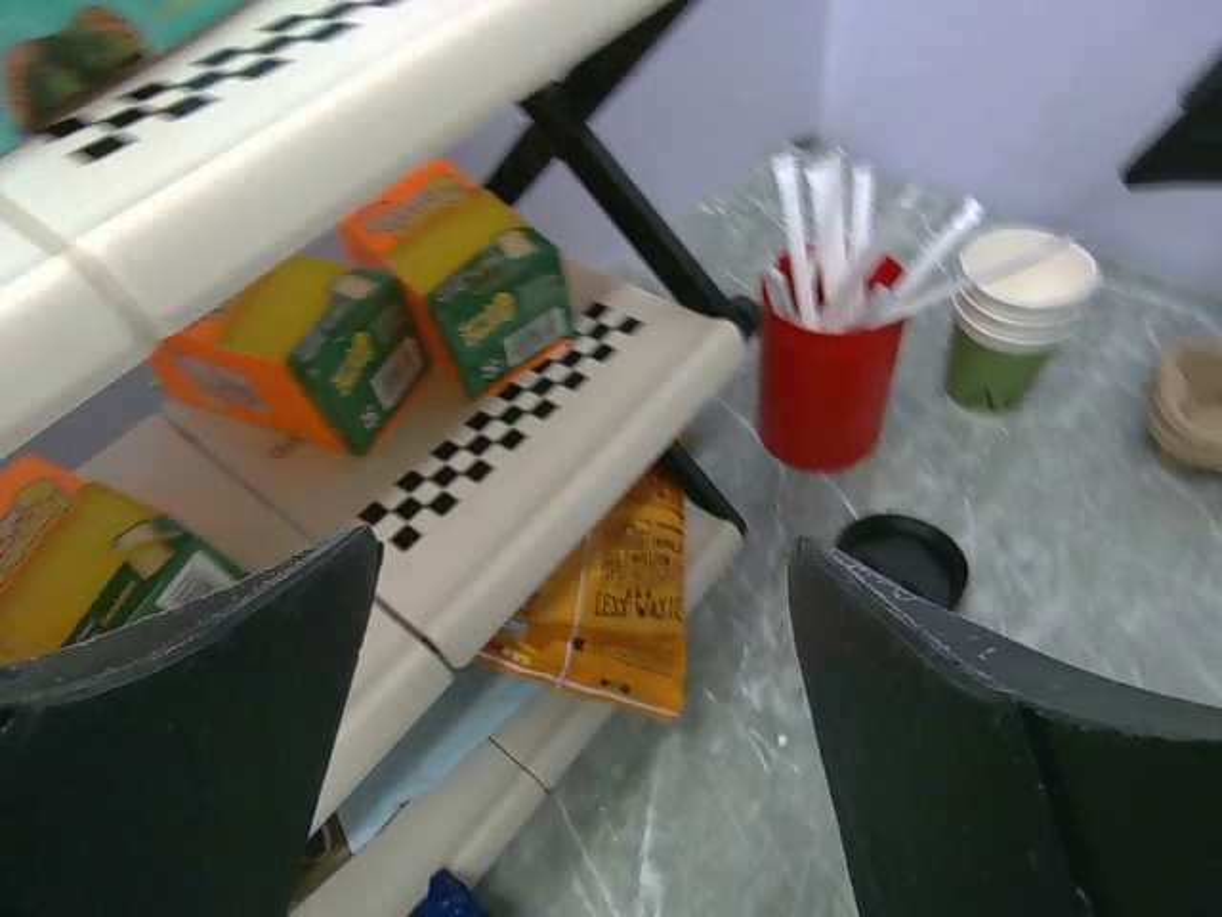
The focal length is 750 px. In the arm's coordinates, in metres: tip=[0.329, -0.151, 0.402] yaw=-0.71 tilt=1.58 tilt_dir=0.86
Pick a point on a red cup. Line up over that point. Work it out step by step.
Red cup: pixel (825, 383)
Going straight down, the gripper lands at: (699, 906)
Error right in the picture ≈ 0.118 m
Error up in the picture ≈ 0.314 m
Picture right, in the arm's axes = (cos(yaw), sin(yaw)) = (cos(-0.71), sin(-0.71)) = (0.758, -0.652)
Picture up, in the arm's axes = (-sin(yaw), cos(yaw)) = (0.652, 0.758)
Move = error right · picture right + error up · picture up = 0.118 · (0.758, -0.652) + 0.314 · (0.652, 0.758) = (0.294, 0.161) m
New position = tip + move = (0.329, -0.151) + (0.294, 0.161) = (0.623, 0.010) m
Distance to move = √(0.294² + 0.161²) = 0.335 m
Lined up already (within 0.02 m)? 0.335 ≥ 0.02, so no
